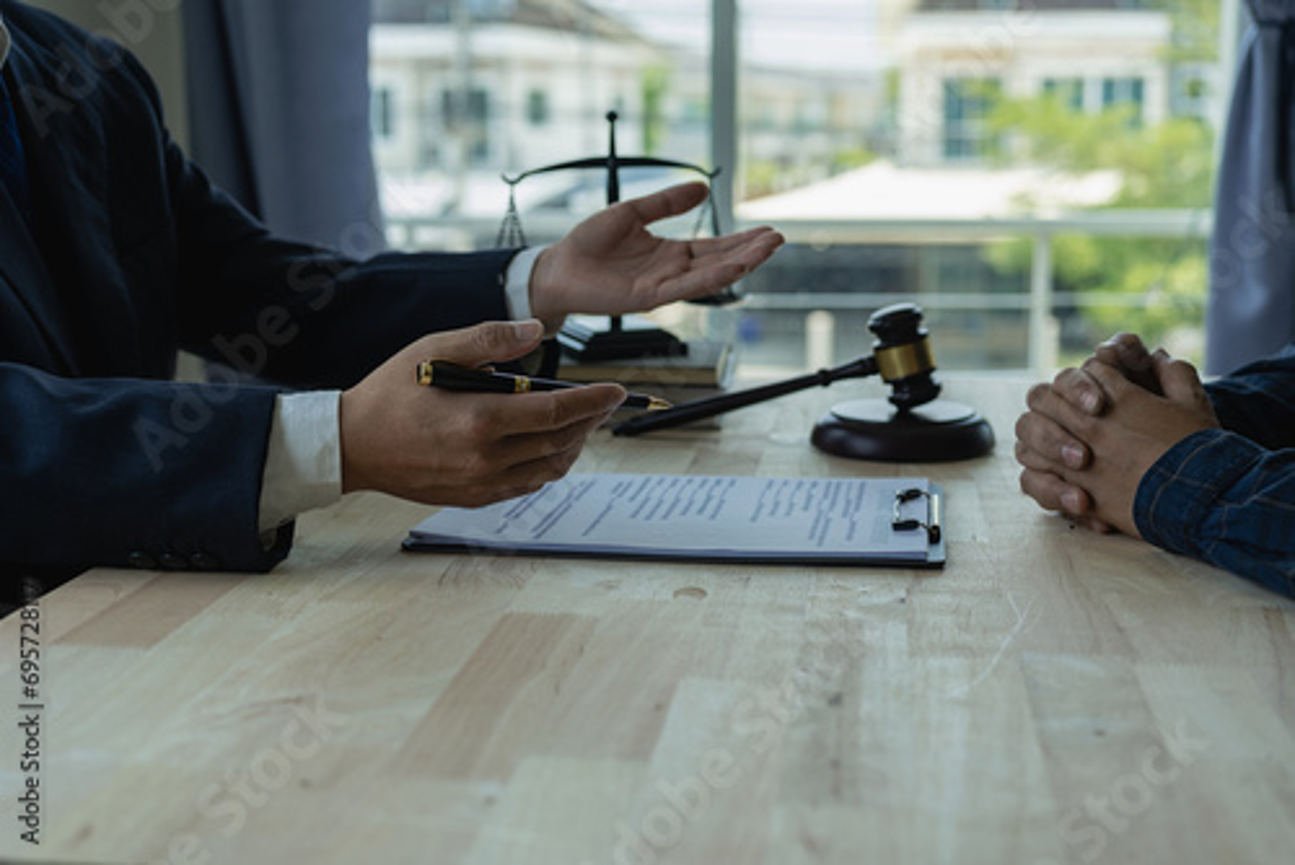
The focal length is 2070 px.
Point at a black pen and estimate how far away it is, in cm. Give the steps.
Position in the image: (508, 384)
Endpoints: (418, 371), (669, 405)
Size in the image = √((669 − 418)² + (405 − 371)²) = 253 px
Physical size ≈ 13.1 cm
Distance = focal length × physical size / size in the image = 2070 × 13.1 / 253 = 107.2 cm
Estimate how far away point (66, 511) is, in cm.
106.1
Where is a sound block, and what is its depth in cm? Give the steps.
Position in the image: (905, 431)
Endpoints: (814, 431), (993, 433)
Size in the image = √((993 − 814)² + (433 − 431)²) = 179 px
Physical size ≈ 11.6 cm
Distance = focal length × physical size / size in the image = 2070 × 11.6 / 179 = 134.1 cm
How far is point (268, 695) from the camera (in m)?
0.915
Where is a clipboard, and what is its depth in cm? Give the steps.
Position in the image: (703, 521)
Endpoints: (407, 537), (941, 521)
Size in the image = √((941 − 407)² + (537 − 521)²) = 534 px
Physical size ≈ 29.7 cm
Distance = focal length × physical size / size in the image = 2070 × 29.7 / 534 = 115.1 cm
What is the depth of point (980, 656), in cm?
95.4
